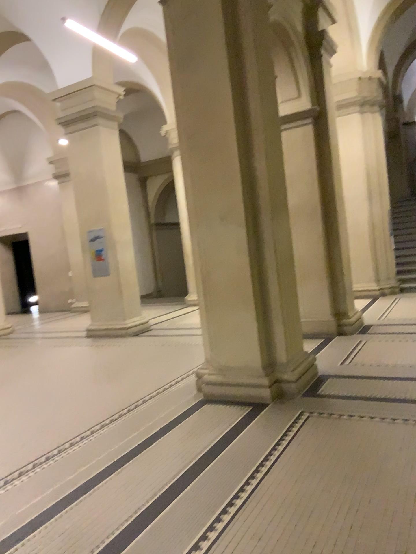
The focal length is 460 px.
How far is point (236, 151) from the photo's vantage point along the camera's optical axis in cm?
423

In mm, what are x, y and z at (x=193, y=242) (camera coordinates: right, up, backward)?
(-139, 280, -4523)

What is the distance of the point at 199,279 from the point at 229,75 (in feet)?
6.29

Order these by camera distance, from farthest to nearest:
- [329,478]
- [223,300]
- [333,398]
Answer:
[223,300]
[333,398]
[329,478]

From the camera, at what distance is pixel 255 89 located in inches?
170

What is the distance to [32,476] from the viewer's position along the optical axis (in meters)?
3.23

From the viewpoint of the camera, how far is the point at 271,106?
445 centimetres

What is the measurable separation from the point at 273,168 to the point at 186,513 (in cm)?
312

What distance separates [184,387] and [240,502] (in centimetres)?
240

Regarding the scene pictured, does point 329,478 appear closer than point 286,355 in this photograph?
Yes

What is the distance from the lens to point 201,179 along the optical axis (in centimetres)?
439

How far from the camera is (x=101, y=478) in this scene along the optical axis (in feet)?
10.2

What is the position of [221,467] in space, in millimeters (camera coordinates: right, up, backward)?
(92, -1293, -3035)

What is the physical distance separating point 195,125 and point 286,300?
1879 mm

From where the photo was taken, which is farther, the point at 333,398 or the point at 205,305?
the point at 205,305

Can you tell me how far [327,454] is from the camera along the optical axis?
306 centimetres

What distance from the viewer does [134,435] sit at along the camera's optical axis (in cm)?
378

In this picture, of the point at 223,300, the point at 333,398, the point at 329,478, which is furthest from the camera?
the point at 223,300

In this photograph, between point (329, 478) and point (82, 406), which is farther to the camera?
point (82, 406)

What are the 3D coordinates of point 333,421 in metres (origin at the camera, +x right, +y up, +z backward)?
(0.99, -1.18, -3.59)

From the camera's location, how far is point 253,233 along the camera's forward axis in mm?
4301

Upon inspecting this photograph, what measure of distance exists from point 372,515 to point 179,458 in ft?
4.47

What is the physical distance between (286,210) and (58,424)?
2975mm
